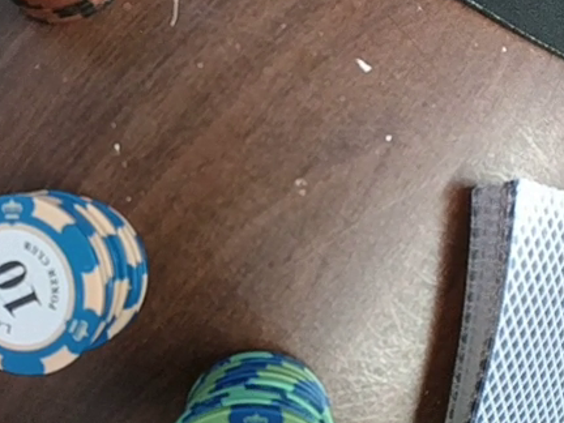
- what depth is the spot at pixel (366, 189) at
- 0.119 meters
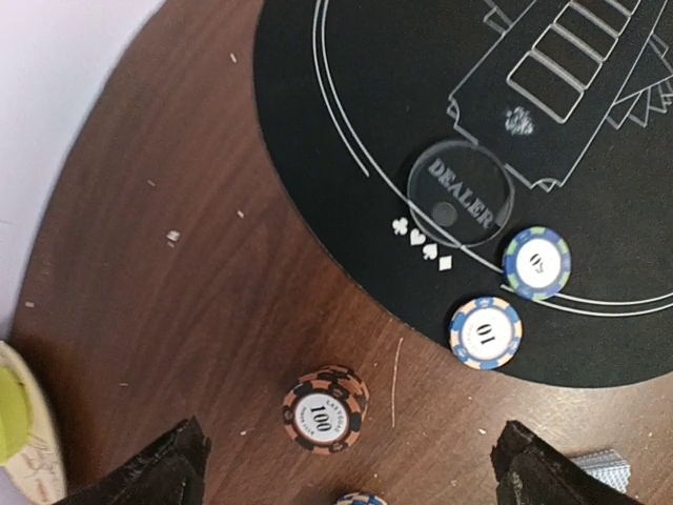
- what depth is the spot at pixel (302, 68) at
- 0.212 meters
